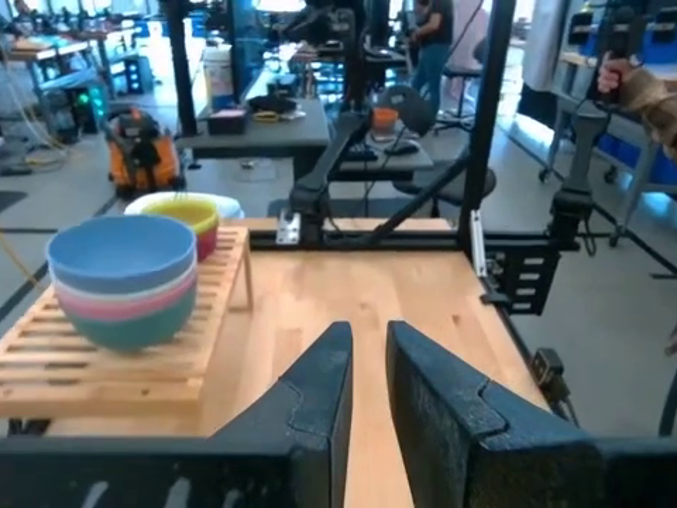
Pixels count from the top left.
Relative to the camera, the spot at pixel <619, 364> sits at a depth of 205.4 cm.
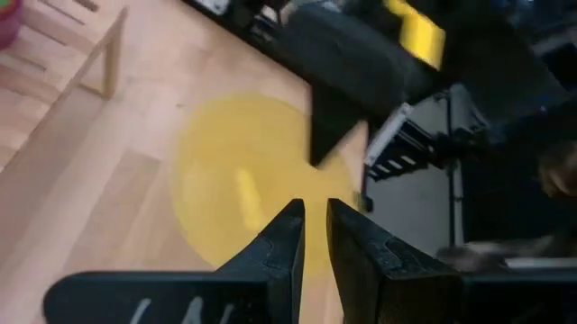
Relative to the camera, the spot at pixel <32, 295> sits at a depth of 30.3 cm.
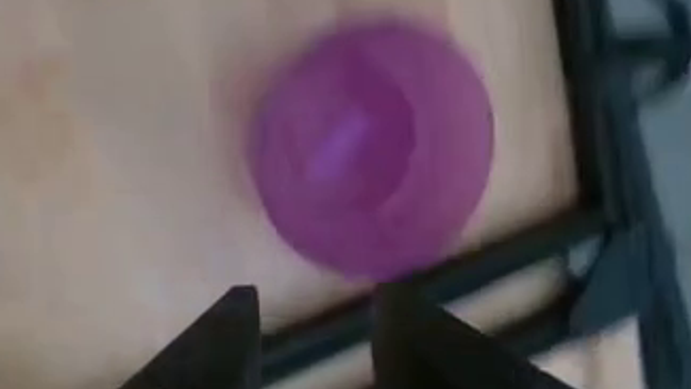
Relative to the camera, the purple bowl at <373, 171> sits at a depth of 35.8 cm.
